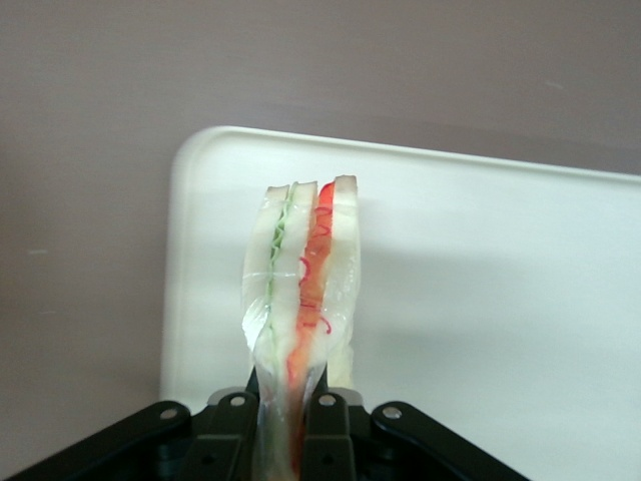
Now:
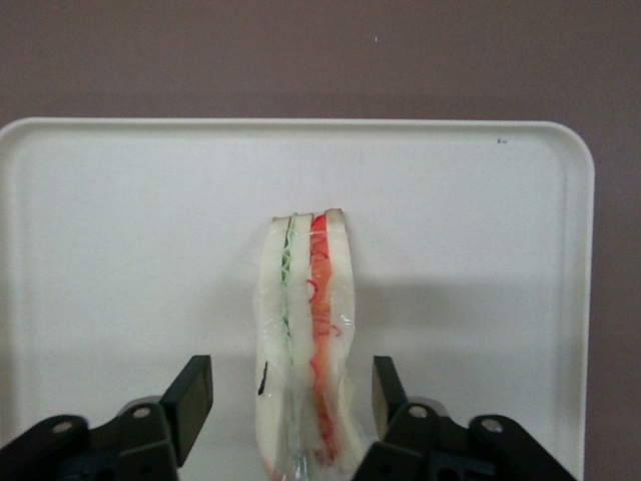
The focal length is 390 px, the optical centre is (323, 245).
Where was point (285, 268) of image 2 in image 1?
moved
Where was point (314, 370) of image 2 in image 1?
moved
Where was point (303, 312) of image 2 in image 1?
moved
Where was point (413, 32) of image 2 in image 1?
[588, 80]
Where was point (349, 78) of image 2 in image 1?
[520, 118]
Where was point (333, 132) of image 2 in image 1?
[498, 167]
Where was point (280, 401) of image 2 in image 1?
moved
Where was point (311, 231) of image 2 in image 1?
moved
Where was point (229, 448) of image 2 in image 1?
hidden
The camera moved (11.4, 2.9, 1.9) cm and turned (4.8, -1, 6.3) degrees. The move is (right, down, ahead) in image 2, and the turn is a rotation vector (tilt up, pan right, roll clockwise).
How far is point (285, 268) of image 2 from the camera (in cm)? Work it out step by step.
In image 1: it moved, so can't triangulate
Depth by eye ≈ 21.2 cm
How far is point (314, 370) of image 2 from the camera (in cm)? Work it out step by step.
In image 1: it moved, so can't triangulate
Depth by eye ≈ 18.6 cm
